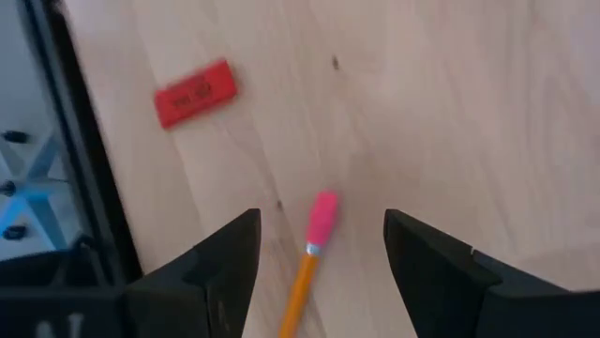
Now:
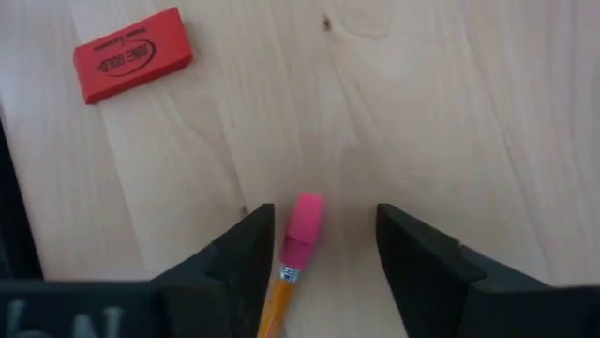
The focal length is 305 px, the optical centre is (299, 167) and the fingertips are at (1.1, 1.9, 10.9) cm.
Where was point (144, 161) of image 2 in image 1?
[206, 168]
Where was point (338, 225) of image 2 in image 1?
[349, 213]
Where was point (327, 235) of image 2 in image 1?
[342, 221]
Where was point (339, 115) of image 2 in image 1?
[347, 131]
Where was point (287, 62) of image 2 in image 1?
[307, 93]
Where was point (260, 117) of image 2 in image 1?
[288, 135]
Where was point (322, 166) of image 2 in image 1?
[336, 169]
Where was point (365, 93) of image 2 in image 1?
[366, 113]
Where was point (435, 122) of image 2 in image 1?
[417, 136]
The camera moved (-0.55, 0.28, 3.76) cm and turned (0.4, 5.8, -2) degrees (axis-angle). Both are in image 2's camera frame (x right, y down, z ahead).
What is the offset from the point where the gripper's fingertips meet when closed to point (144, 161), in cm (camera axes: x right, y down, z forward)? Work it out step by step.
Match in image 1: (206, 168)
Lens distortion: small
With the camera's turn undone = (206, 168) rotated by (-0.4, -5.8, 2) degrees = (171, 166)
Shift in x = 171 - 144 = 27 px
Pixels from centre = 171 - 299 = -128 px
Depth = (focal length * move right - pixels from centre * move ahead) / shift = (305 * (-0.55) - (-128) * 3.76) / 27 = (-167.75 - (-481.28)) / 27 = 313.53 / 27 = 11.6 cm
Right of the camera = (x - centre x) * depth / focal length = (144 - 299) * 11.6 / 305 = -5.9 cm
Down from the camera = (y - centre y) * depth / focal length = (161 - 167) * 11.6 / 305 = -0.2 cm
From the fingertips = (right, down, depth) - fingertips = (-5.9, -0.2, 11.6) - (1.1, 1.9, 10.9) = (-7.0, -2.1, 0.7) cm
Is that point where the fingertips would close? no
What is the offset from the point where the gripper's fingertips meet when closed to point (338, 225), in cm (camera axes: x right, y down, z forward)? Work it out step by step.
Match in image 1: (349, 213)
Lens distortion: small
With the camera's turn undone = (349, 213) rotated by (-0.4, -5.8, 2) degrees = (316, 216)
Shift in x = 316 - 338 = -22 px
Pixels from centre = 316 - 299 = 17 px
Depth = (focal length * move right - pixels from centre * move ahead) / shift = (305 * (-0.55) - 17 * 3.76) / (-22) = (-167.75 - 63.92) / (-22) = -231.67 / (-22) = 10.5 cm
Right of the camera = (x - centre x) * depth / focal length = (338 - 299) * 10.5 / 305 = 1.3 cm
Down from the camera = (y - centre y) * depth / focal length = (225 - 167) * 10.5 / 305 = 2.0 cm
From the fingertips = (right, down, depth) - fingertips = (1.3, 2.0, 10.5) - (1.1, 1.9, 10.9) = (0.2, 0.1, -0.4) cm
Is that point where the fingertips would close? yes
